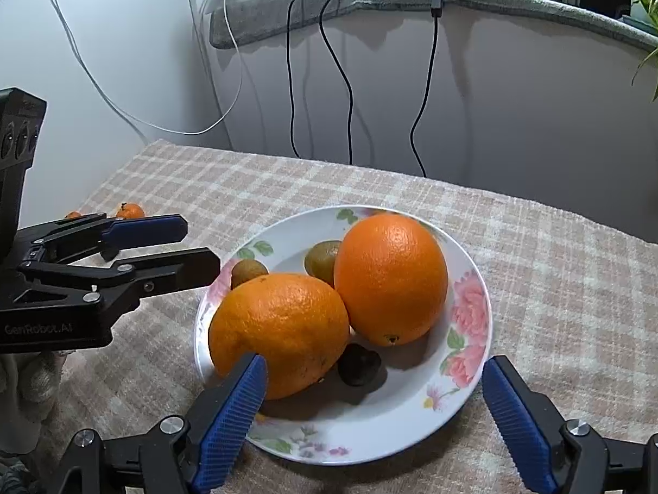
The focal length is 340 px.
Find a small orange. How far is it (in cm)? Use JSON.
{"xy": [391, 271], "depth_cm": 16.6}
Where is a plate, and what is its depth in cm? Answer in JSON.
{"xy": [331, 423], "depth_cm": 15.9}
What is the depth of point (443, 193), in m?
0.31
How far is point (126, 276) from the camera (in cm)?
11.3
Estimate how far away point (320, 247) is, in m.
0.22
